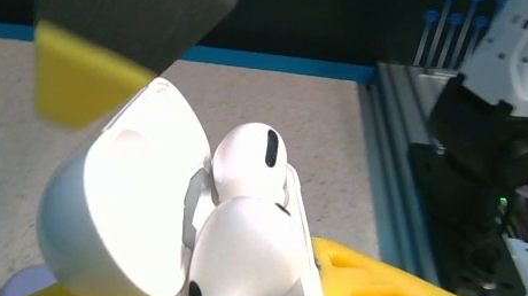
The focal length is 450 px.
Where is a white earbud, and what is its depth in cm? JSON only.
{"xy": [248, 261], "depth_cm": 5.7}
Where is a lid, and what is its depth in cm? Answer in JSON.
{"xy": [110, 228], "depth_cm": 5.1}
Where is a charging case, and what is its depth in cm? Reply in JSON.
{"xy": [125, 207], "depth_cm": 5.7}
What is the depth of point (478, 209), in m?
0.417
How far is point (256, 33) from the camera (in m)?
0.731
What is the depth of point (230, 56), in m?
0.734
